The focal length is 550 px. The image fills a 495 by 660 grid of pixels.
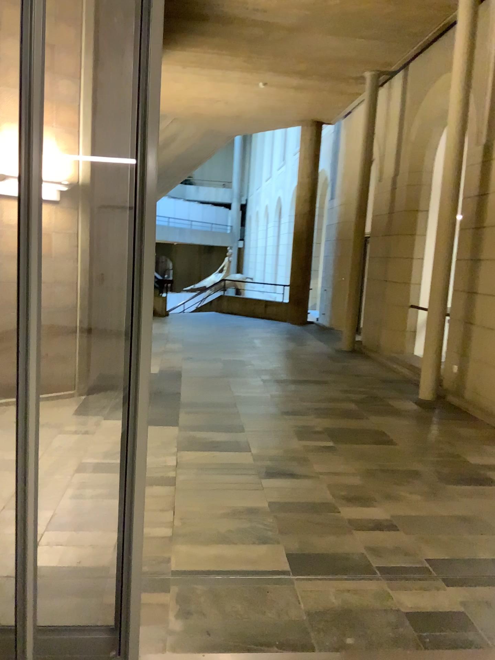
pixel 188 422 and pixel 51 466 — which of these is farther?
pixel 188 422

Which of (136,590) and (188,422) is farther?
(188,422)

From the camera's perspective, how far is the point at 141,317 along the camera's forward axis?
1.75m

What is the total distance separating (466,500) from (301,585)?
1.68 meters

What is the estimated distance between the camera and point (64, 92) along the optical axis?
1.50m

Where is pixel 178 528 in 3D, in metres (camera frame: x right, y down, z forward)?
(-0.39, 1.17, 3.12)

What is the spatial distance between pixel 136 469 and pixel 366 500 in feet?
7.41

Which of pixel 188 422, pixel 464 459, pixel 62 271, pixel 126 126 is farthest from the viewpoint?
pixel 188 422

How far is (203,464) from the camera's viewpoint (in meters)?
4.11

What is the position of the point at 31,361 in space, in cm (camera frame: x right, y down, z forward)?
(-59, 10, 150)

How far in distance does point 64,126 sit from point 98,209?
37cm

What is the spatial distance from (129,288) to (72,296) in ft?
0.63

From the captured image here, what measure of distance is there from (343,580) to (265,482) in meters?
1.20

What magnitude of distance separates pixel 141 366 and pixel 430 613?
5.94 feet

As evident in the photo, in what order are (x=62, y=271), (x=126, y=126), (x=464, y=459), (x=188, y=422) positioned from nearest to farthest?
(x=62, y=271) → (x=126, y=126) → (x=464, y=459) → (x=188, y=422)

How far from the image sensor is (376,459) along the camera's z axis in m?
4.41

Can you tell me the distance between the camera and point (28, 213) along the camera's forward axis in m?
1.45

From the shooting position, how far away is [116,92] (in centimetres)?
181

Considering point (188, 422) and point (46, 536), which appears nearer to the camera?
point (46, 536)

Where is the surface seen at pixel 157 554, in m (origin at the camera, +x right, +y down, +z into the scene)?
(-0.46, 1.20, 2.85)

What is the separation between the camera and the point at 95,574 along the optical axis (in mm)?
2570

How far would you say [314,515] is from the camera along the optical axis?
133 inches

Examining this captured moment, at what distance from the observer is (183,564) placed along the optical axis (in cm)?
275
